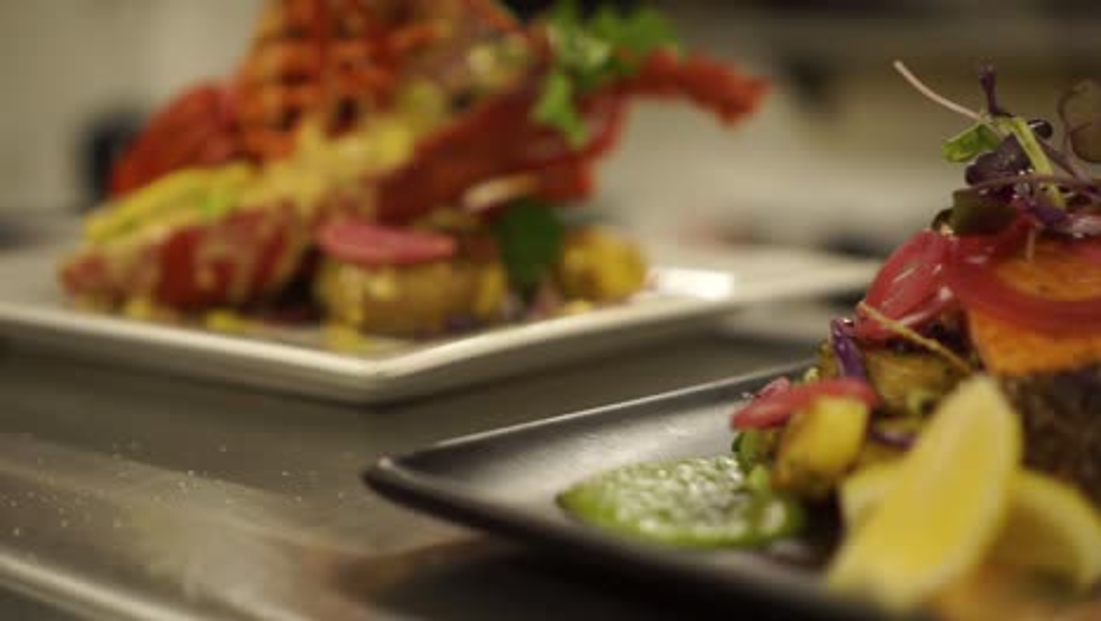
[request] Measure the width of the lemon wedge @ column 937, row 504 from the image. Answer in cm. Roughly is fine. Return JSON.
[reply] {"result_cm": 3}
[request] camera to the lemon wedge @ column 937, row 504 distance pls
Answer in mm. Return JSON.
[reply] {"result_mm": 516}
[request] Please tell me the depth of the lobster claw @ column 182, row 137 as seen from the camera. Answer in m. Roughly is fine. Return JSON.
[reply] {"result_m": 1.05}
